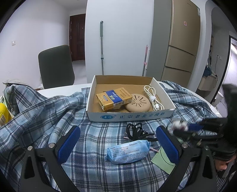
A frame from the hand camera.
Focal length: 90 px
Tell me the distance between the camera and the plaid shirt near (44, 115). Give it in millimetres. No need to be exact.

164 millimeters

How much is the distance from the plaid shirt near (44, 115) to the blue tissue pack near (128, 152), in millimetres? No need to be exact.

204 millimeters

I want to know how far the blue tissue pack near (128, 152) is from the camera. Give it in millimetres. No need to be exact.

133 millimeters

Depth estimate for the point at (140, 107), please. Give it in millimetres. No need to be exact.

244 millimeters

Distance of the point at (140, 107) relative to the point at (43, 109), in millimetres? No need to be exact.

250 millimeters

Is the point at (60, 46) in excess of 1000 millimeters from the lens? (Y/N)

N

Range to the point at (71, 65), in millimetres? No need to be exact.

892 millimeters

